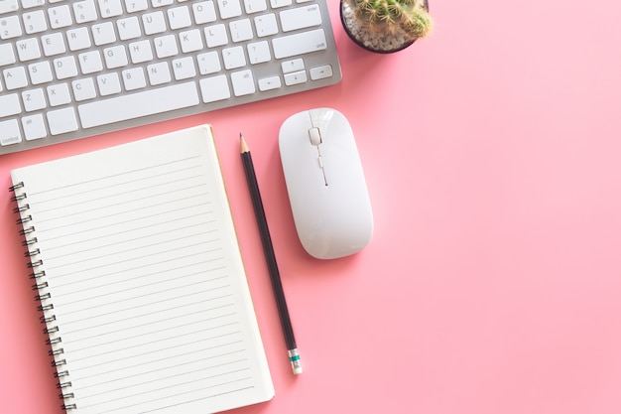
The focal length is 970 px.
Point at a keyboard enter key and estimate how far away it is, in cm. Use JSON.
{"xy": [301, 18], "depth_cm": 72.9}
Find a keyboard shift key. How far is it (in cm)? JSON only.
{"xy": [300, 44], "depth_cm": 73.0}
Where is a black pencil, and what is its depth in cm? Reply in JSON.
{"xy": [271, 259], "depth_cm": 73.6}
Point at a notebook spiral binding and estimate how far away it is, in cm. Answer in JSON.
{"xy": [43, 294], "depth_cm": 73.2}
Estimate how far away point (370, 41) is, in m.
0.723
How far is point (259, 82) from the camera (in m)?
0.730
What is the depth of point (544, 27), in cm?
75.0
